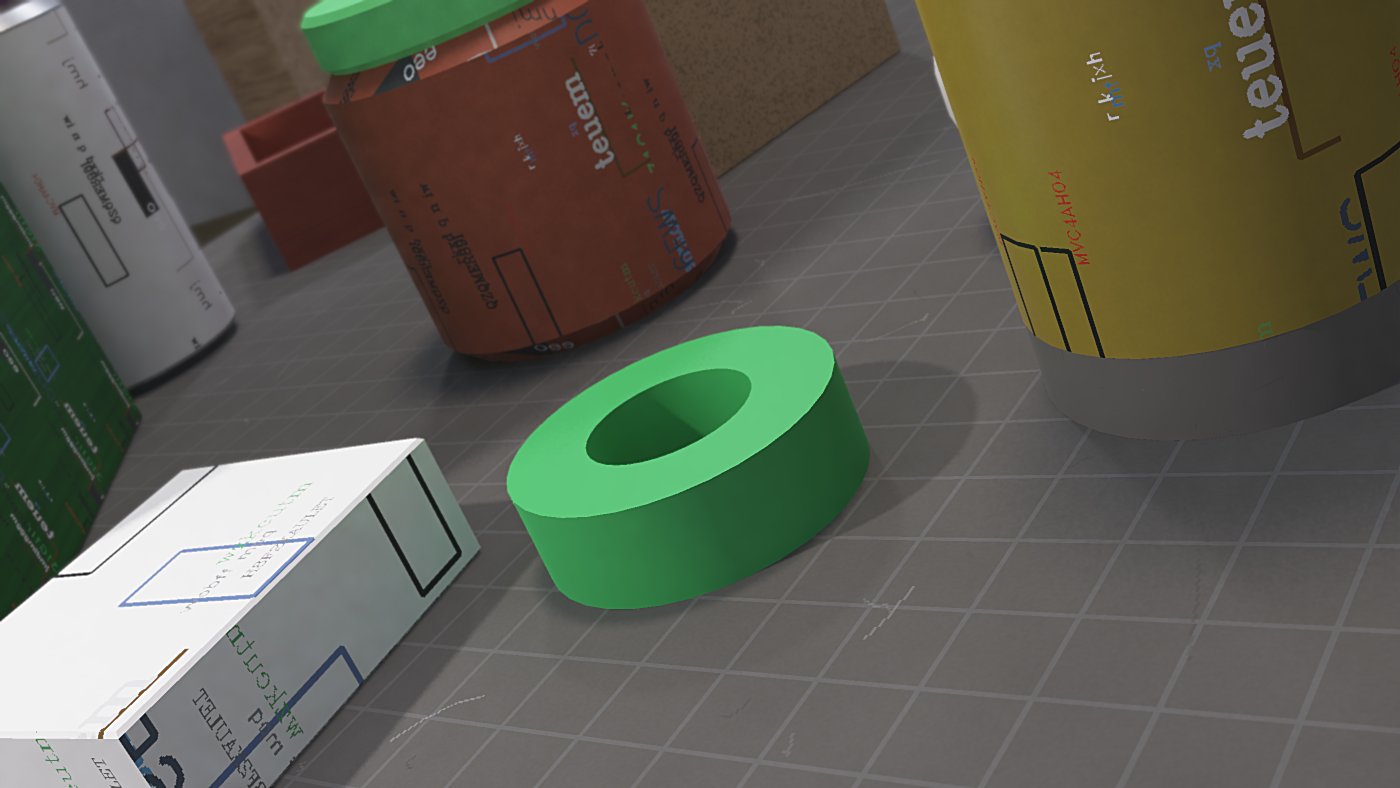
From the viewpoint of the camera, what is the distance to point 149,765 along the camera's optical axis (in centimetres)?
23.6

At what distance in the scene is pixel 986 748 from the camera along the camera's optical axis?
0.196 meters

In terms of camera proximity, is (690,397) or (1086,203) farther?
(690,397)

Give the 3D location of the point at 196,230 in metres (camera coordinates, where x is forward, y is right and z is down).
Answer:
(4.249, -1.376, -0.447)

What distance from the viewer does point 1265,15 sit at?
0.686 ft

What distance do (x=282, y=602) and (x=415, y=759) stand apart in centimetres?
3.7

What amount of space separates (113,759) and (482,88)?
17.6 cm

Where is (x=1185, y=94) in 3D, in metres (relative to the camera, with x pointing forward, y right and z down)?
(0.214, 0.067, -0.041)

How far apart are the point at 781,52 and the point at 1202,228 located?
277 millimetres

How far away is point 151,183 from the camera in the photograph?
0.506 m

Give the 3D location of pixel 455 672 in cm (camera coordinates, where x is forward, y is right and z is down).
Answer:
(26.5, -4.2, 4.8)

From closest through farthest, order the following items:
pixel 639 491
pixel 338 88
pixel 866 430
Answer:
pixel 639 491, pixel 866 430, pixel 338 88

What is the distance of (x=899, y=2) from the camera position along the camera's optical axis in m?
0.584

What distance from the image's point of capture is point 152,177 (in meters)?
0.508

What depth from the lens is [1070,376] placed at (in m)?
0.252

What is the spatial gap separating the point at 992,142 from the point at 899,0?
36.8 cm

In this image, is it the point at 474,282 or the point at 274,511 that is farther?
the point at 474,282

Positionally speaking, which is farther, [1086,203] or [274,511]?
[274,511]

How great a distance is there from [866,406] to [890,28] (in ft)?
0.832

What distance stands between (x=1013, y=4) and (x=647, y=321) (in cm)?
17.8

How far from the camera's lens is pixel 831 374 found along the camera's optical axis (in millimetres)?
266

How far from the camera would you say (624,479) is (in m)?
0.261

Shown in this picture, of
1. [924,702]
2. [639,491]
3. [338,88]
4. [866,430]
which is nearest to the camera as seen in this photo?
[924,702]
